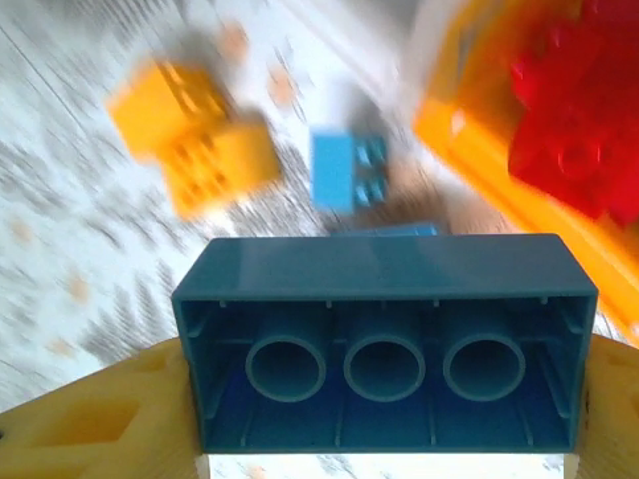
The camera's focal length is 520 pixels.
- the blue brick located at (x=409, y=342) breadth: 3.5 cm
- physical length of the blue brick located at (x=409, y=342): 6.2 cm
